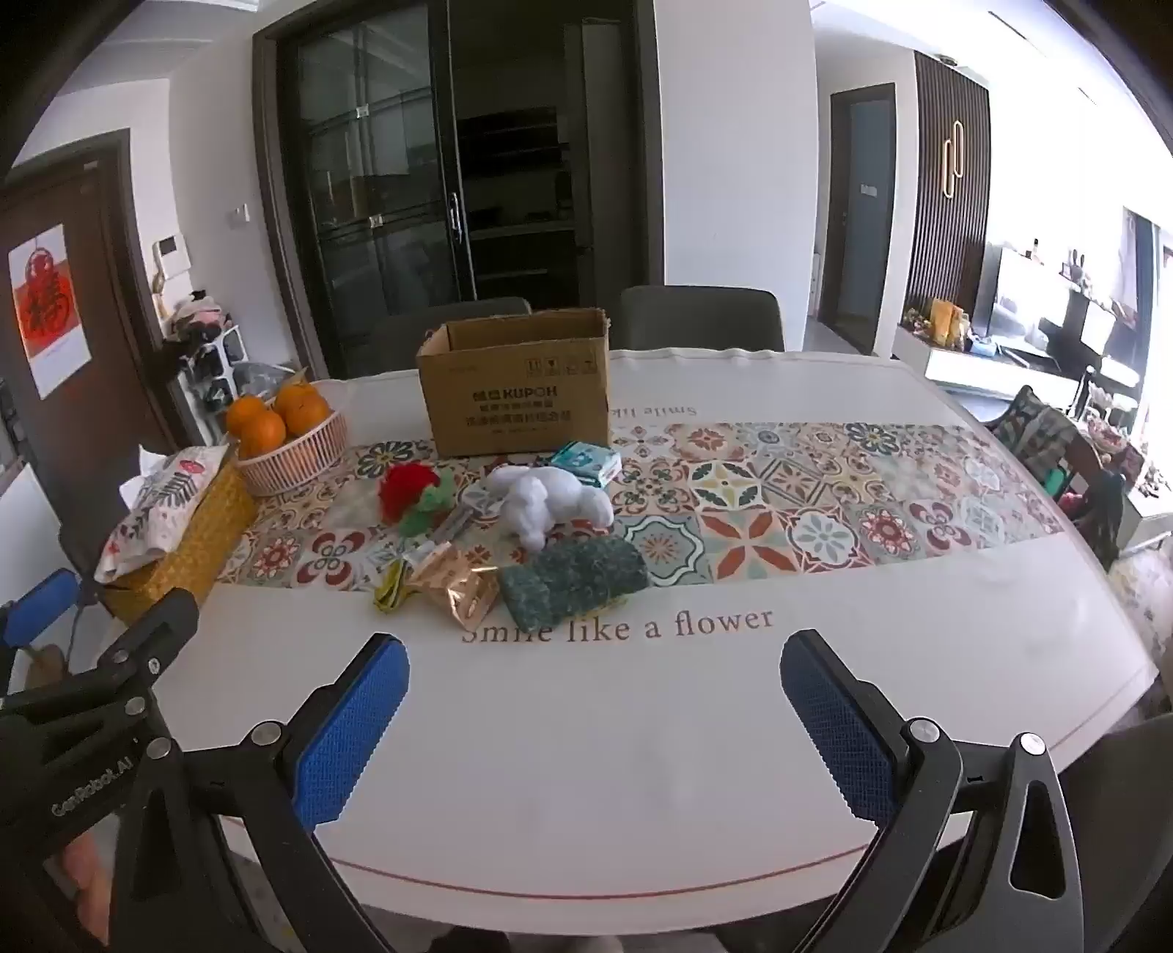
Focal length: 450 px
The cardboard box near (506, 385) appears at a camera distance of 52.5 cm.
The length of the dark green sponge cloth is about 12.4 cm.
Comparing how far the wicker tissue box near (226, 511) and the gold wrapper near (446, 577) are from the camera, the farther is the wicker tissue box.
